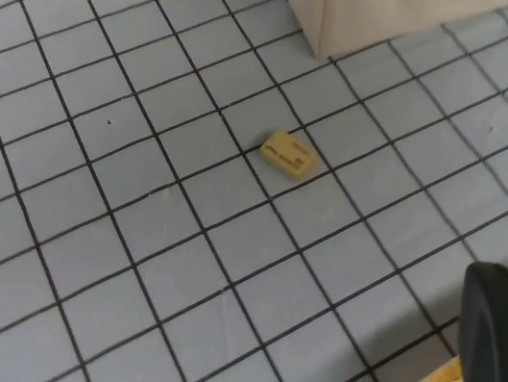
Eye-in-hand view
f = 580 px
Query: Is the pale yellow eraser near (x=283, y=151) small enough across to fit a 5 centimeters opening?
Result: yes
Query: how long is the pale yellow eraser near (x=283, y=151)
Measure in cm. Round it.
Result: 4 centimeters
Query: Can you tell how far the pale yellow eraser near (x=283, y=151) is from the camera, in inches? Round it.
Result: 16 inches
